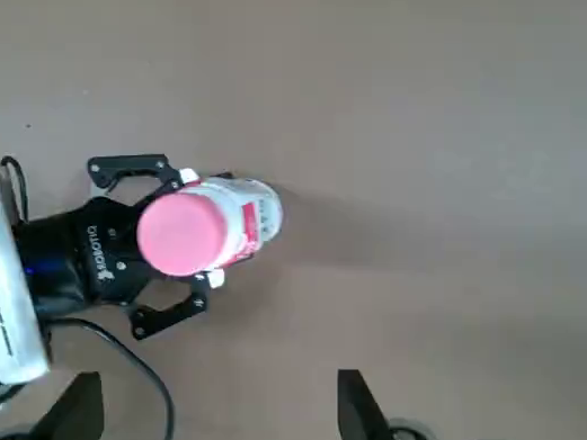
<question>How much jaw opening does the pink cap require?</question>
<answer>approximately 1.7 inches</answer>
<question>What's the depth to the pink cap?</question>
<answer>approximately 8.1 inches</answer>
